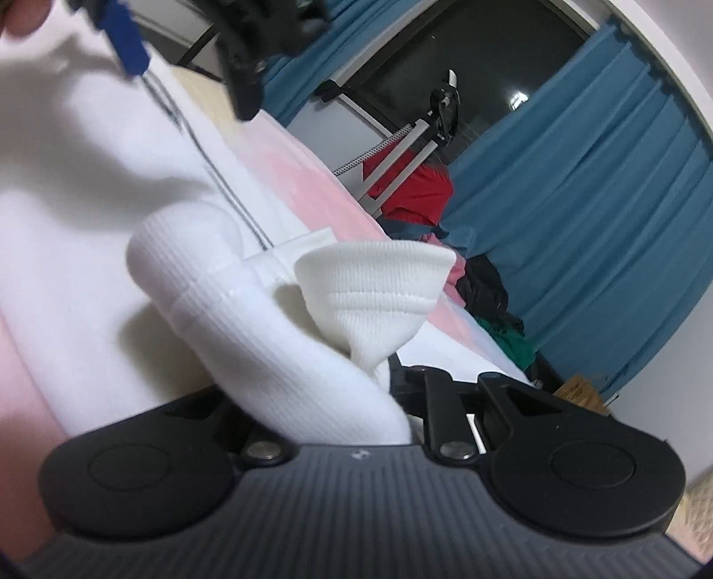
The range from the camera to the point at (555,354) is 149.7cm.
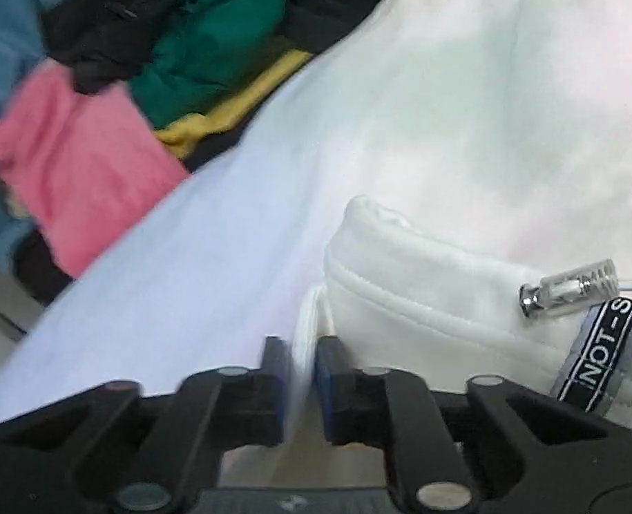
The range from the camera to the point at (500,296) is 11.9cm.
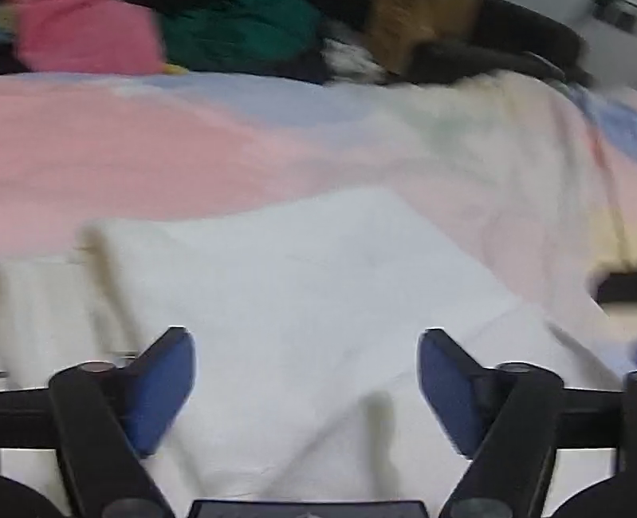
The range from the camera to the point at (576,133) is 77.3cm.
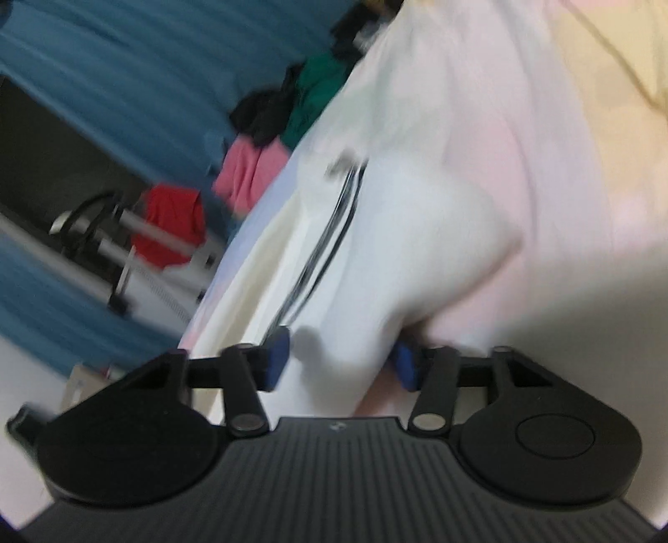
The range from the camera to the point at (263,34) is 104.0cm.
